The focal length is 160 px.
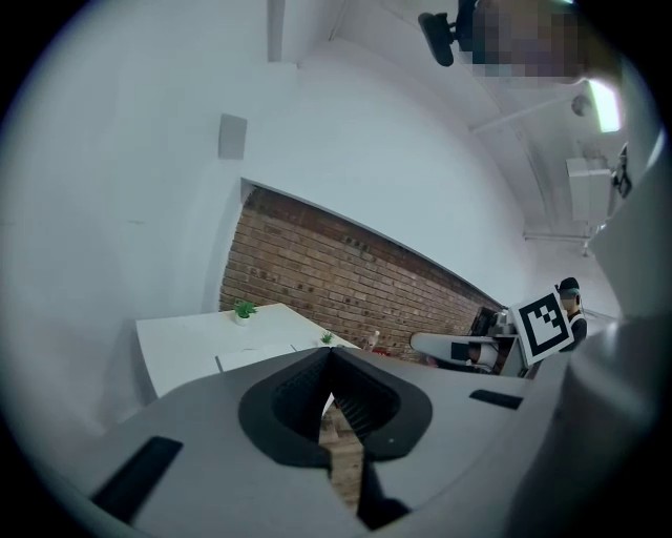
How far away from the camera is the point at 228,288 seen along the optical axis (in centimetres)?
93.8

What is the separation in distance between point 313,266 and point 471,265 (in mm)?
1535

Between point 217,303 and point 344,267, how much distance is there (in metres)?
0.923

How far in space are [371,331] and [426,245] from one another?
827mm

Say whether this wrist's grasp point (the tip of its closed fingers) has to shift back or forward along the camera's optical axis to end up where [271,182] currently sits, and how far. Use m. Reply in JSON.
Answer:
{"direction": "forward", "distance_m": 0.660}

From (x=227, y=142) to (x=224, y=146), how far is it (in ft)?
0.103

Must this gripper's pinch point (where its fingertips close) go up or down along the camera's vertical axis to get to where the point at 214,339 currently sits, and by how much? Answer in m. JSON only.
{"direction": "down", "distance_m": 0.201}

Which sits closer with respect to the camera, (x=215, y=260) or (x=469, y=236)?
(x=215, y=260)

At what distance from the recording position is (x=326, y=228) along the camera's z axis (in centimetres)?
105.2

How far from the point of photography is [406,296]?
131.3 cm

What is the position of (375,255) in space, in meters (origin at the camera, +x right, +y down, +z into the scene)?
(0.314, -0.095, 1.174)

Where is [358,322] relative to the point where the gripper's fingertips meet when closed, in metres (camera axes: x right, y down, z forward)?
(0.189, 0.376, 1.107)

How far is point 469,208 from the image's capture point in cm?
116.4

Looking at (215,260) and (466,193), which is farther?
(466,193)

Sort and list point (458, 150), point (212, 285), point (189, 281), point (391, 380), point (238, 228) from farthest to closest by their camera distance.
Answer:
point (458, 150) > point (238, 228) > point (212, 285) > point (189, 281) > point (391, 380)

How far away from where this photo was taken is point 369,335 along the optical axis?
4.152 feet

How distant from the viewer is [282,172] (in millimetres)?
772

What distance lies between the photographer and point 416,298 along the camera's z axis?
134.7 cm

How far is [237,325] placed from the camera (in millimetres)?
603

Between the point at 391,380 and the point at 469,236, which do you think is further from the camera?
the point at 469,236

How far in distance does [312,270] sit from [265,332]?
0.529m

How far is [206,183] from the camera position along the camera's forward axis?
63.5 centimetres

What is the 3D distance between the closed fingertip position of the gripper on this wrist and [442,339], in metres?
0.132

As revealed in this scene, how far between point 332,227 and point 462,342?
1002 mm

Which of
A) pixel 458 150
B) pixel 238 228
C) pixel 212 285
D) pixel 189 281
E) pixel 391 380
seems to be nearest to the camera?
pixel 391 380

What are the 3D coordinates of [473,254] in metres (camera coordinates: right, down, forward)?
(1.376, -0.135, 1.268)

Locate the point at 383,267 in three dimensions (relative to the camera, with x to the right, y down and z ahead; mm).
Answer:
(391, -8, 1209)
